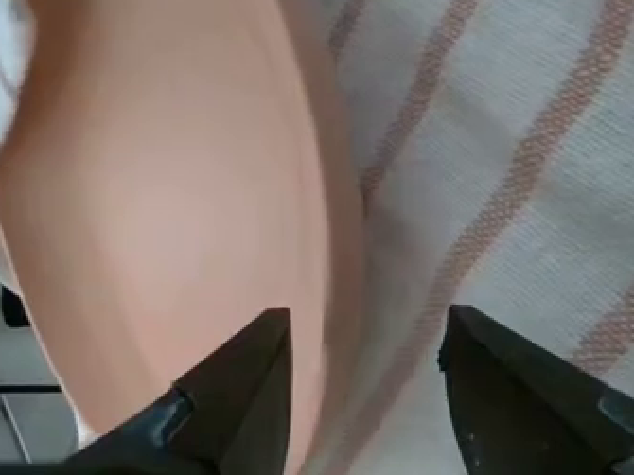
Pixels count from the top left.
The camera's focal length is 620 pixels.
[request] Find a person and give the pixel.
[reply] Person not found
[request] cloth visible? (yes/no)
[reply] Yes
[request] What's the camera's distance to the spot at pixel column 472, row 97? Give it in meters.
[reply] 0.129 m
